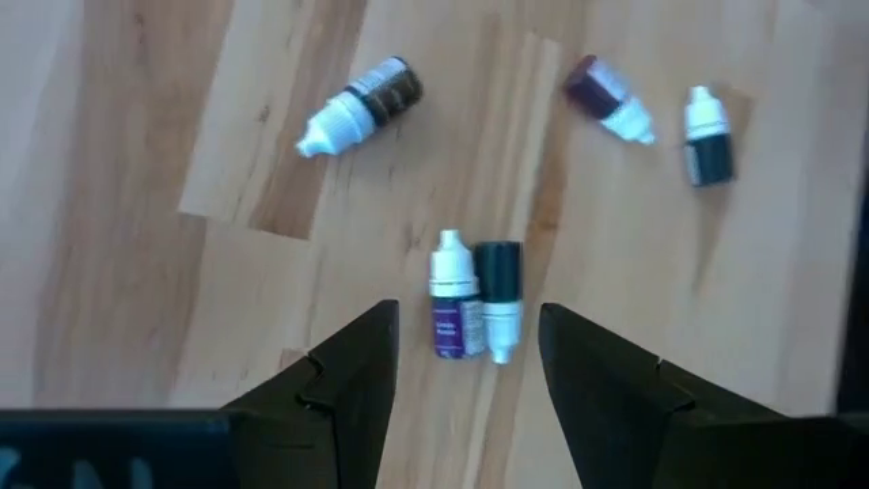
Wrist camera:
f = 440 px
<question>From the dark bottle at pixel (498, 294), is the gripper toward the left or right edge of the image?</question>
<answer>Left.</answer>
<question>With the gripper heading straight on, would it pass within 1.2 inches of the purple-labelled bottle at pixel (452, 295)?</question>
<answer>Yep.</answer>
<question>Quick check: if the gripper pushes 5 inches straight ahead, do the fingertips stop short of the purple-labelled bottle at pixel (452, 295)?</question>
<answer>Nope.</answer>
